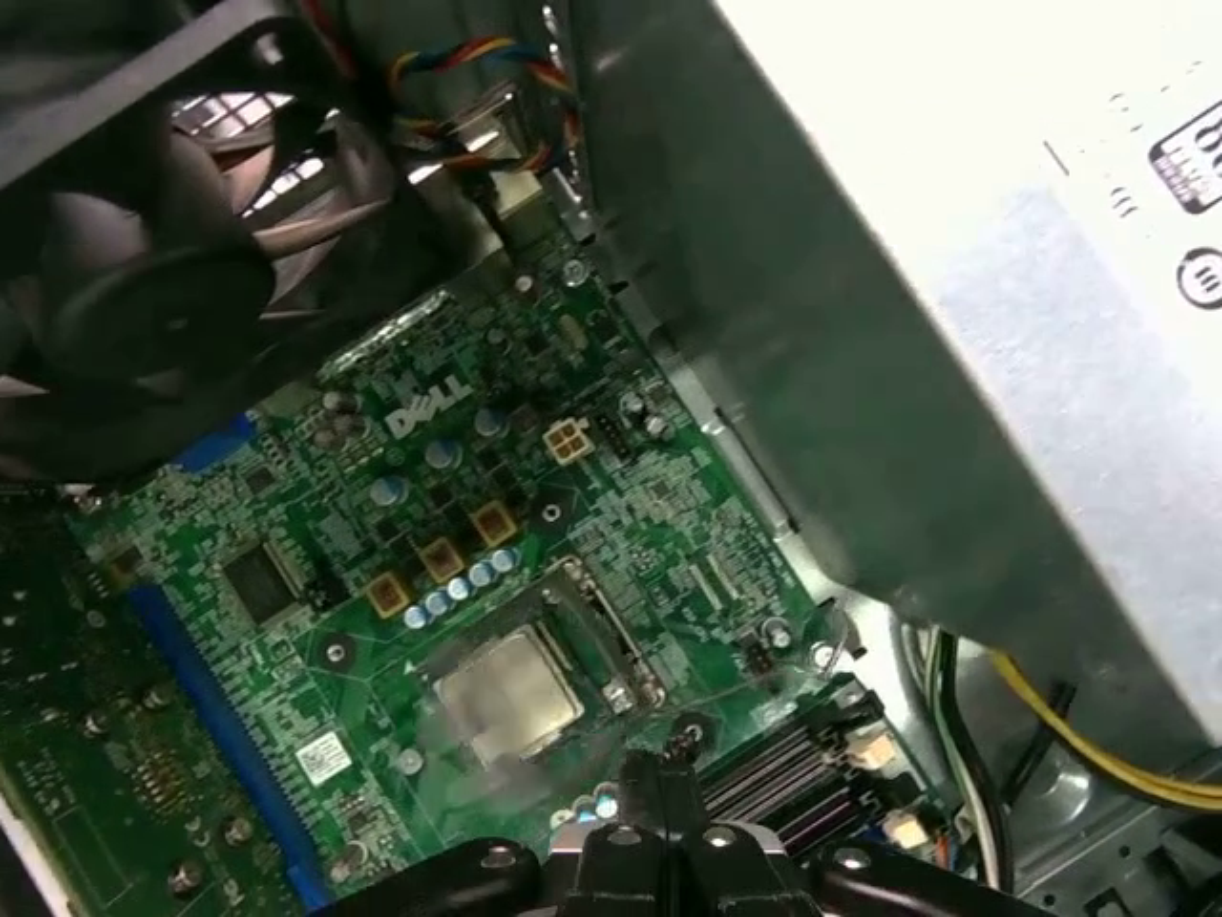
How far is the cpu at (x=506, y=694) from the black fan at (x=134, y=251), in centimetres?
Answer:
around 14.7cm
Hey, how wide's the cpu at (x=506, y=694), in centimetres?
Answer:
around 3.3cm
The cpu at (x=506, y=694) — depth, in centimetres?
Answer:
around 21.4cm
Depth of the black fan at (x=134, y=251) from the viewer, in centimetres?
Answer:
around 11.0cm
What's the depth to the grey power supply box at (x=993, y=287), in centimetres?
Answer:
around 7.9cm
